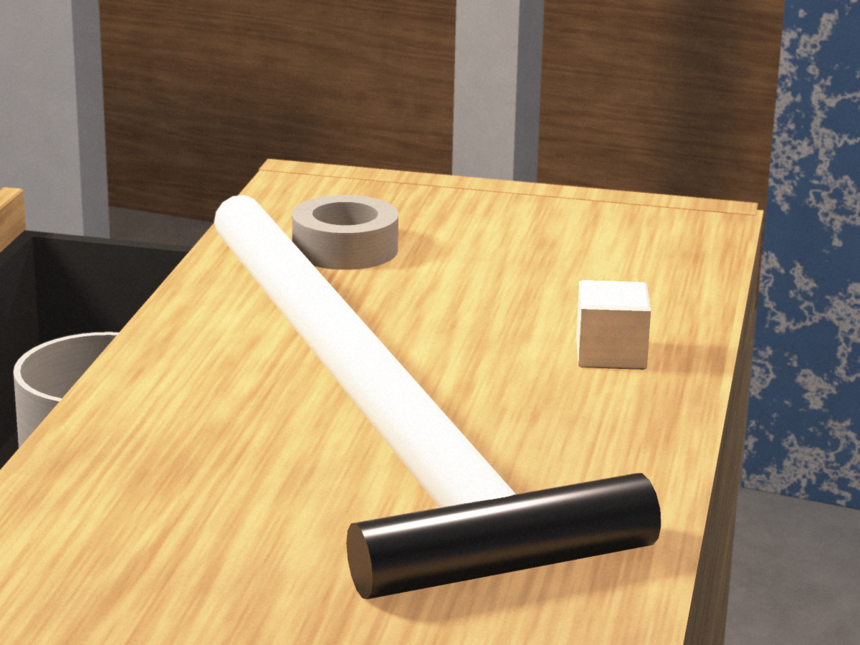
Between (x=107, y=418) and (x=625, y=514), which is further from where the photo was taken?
(x=107, y=418)

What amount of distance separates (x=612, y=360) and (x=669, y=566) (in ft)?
0.541

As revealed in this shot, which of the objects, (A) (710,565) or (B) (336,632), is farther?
(A) (710,565)

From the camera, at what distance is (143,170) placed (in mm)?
4566

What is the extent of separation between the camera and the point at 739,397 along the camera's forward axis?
1.006 metres

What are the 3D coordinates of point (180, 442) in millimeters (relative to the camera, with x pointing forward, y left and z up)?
(818, 99, -48)

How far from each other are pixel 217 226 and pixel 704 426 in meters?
0.282

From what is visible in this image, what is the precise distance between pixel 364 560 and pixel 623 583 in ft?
0.308

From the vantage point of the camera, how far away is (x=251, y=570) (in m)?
0.729

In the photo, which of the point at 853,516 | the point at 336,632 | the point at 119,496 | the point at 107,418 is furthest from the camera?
the point at 853,516

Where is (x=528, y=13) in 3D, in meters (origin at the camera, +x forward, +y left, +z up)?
(2.909, -0.139, 0.437)

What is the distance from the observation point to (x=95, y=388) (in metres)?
0.861

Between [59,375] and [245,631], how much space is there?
33.0cm

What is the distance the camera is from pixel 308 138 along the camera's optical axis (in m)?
4.388

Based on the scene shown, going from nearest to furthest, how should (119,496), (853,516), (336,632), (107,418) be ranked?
(336,632) < (119,496) < (107,418) < (853,516)

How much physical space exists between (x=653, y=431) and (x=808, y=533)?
2.570 metres

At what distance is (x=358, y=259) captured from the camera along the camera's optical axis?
984 millimetres

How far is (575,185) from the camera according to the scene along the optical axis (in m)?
4.208

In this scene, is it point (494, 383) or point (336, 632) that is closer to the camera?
point (336, 632)

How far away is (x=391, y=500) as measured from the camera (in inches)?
30.62

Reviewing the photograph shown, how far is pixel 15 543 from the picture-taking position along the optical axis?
0.743 metres

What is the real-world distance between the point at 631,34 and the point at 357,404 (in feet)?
10.810

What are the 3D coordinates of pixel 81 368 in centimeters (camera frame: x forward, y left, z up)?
(99.6, 16.9, -2.2)
